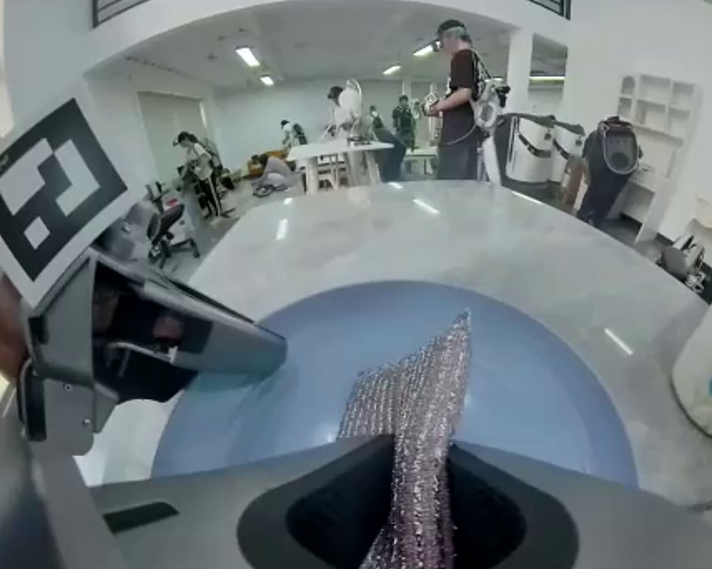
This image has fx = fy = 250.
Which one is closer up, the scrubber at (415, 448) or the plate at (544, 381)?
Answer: the scrubber
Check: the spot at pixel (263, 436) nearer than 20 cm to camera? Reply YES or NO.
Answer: YES
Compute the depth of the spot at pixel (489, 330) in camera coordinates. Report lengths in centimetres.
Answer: 16.4 cm
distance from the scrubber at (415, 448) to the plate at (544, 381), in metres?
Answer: 0.106 m
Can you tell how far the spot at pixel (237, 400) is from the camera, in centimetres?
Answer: 15.6 cm
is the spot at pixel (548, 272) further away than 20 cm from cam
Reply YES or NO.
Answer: YES
